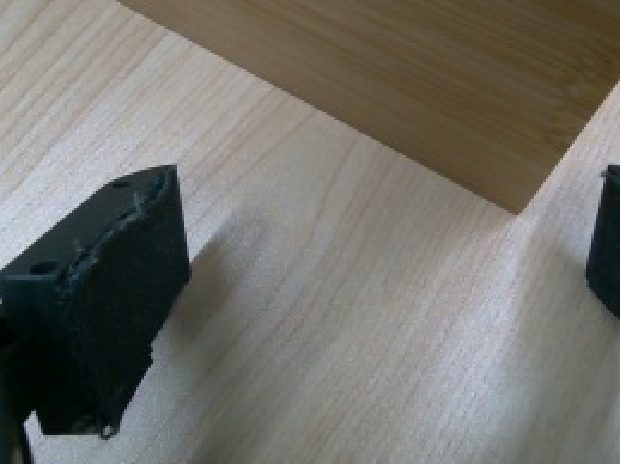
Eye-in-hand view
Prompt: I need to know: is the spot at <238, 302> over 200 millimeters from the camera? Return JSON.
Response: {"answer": false}

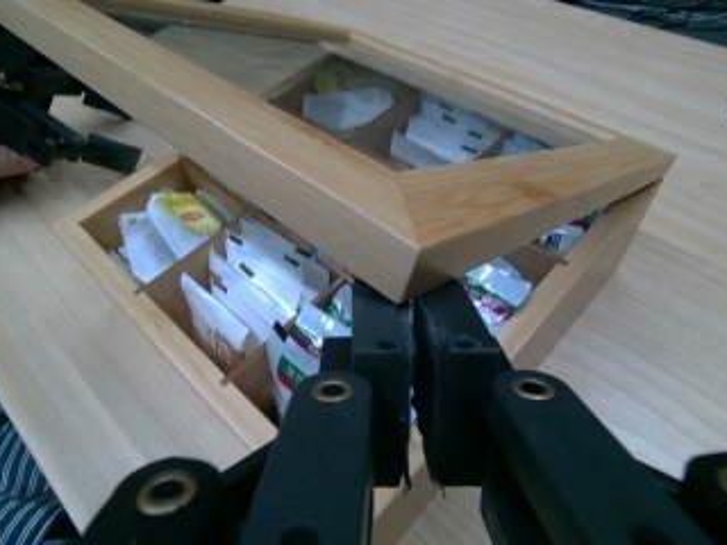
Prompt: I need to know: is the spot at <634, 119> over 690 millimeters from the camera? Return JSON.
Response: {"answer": false}

